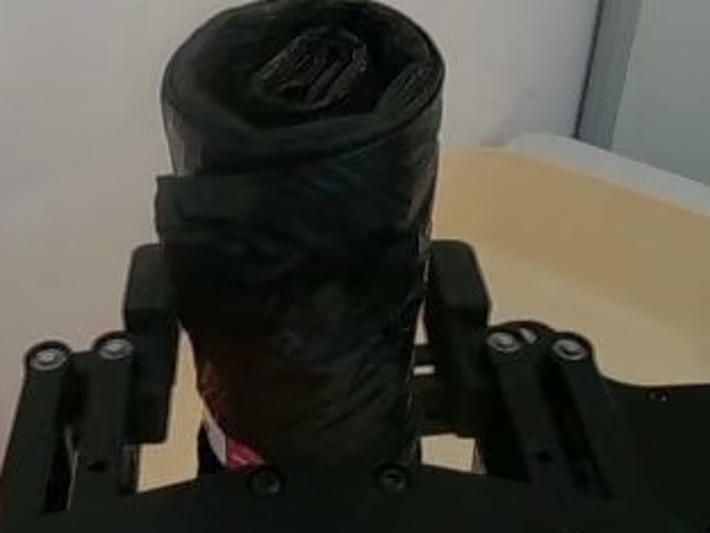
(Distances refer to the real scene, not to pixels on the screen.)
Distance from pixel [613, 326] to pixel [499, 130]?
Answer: 253 millimetres.
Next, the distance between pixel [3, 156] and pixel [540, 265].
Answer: 359 millimetres.
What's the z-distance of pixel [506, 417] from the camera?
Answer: 153 millimetres.
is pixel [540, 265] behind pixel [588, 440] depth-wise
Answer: Yes.
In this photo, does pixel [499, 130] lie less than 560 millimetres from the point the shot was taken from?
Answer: No.
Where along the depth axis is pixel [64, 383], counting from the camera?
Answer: 152 millimetres.
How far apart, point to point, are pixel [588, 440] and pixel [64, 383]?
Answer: 86 millimetres.
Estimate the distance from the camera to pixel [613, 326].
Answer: 557 millimetres.
